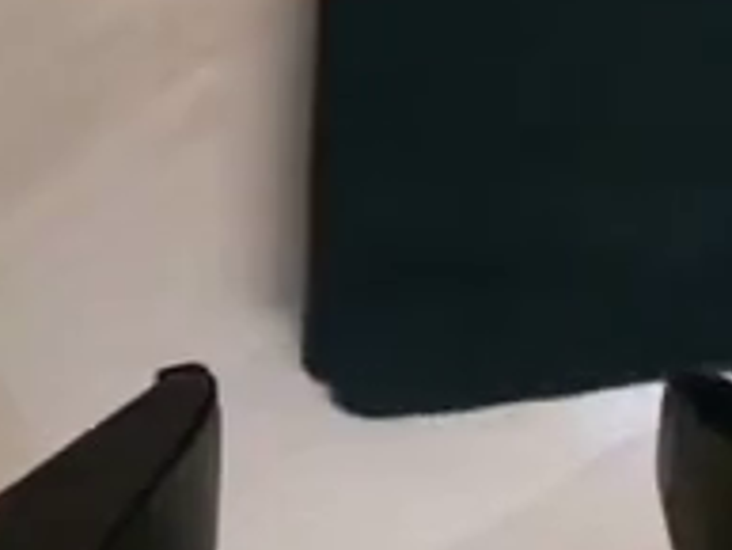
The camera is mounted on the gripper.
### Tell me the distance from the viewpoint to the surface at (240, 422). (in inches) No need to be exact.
7

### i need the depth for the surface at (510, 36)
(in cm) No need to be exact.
16

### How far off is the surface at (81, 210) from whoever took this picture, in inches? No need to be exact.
6

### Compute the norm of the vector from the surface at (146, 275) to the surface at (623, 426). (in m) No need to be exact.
0.09

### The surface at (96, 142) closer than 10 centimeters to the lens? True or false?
False.

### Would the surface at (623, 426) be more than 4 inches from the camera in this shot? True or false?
True.

